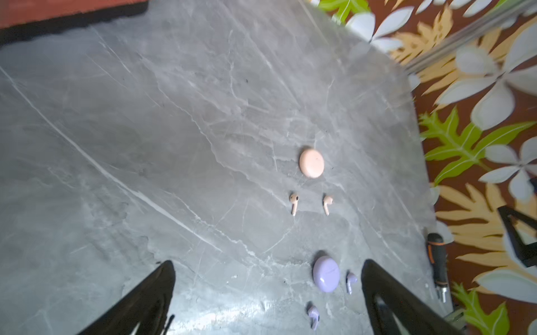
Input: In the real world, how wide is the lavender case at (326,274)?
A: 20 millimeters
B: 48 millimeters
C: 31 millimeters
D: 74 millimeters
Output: B
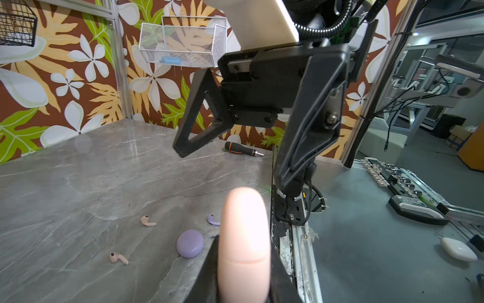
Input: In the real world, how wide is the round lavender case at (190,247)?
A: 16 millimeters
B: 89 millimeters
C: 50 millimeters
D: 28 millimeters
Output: C
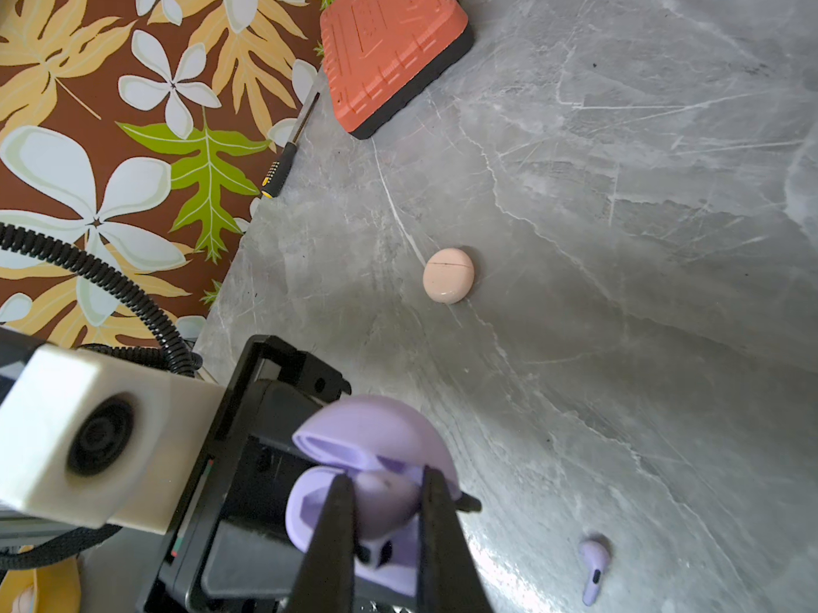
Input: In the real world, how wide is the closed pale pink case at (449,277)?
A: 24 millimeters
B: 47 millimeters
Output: B
